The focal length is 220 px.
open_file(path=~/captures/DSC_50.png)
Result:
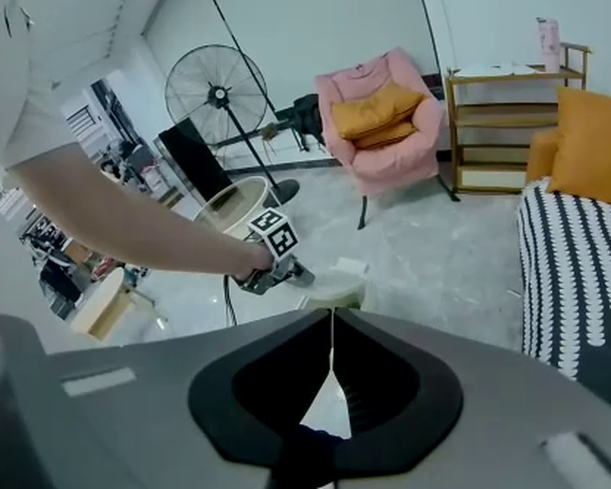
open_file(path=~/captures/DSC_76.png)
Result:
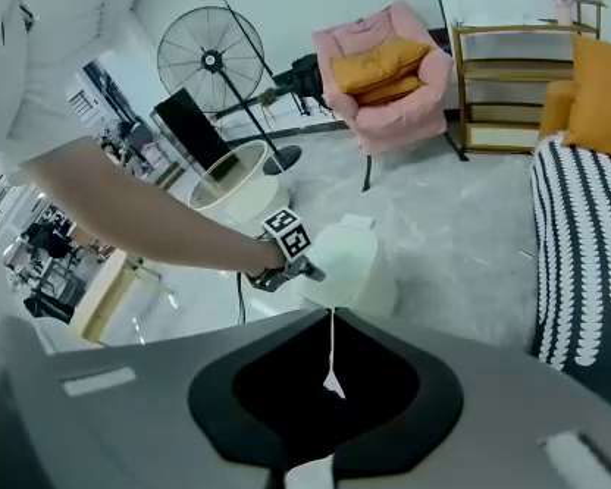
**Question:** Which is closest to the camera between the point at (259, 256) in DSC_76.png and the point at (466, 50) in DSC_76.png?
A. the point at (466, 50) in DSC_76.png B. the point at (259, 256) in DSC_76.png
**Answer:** B

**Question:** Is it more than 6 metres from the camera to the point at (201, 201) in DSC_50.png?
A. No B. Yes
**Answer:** A

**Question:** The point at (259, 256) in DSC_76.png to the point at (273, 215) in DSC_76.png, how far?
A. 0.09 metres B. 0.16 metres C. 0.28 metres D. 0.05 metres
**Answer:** A

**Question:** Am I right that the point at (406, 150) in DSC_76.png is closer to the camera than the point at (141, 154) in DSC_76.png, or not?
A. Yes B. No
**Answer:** A

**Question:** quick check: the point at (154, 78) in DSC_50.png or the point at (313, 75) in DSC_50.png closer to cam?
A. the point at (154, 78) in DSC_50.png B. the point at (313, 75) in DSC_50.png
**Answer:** B

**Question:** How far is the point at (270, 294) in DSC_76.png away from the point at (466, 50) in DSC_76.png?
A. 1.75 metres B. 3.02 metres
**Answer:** A

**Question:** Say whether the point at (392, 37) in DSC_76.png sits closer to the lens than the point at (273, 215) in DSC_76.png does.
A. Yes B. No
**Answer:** B

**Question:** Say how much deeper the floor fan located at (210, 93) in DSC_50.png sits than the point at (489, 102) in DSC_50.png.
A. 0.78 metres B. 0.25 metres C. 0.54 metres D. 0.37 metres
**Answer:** C

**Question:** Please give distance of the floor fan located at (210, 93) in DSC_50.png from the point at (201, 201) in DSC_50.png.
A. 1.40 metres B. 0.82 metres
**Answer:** A

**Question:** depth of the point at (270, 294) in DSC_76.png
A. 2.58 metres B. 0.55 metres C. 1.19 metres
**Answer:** C

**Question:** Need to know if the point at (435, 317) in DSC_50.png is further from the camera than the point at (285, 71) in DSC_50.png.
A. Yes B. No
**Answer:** B

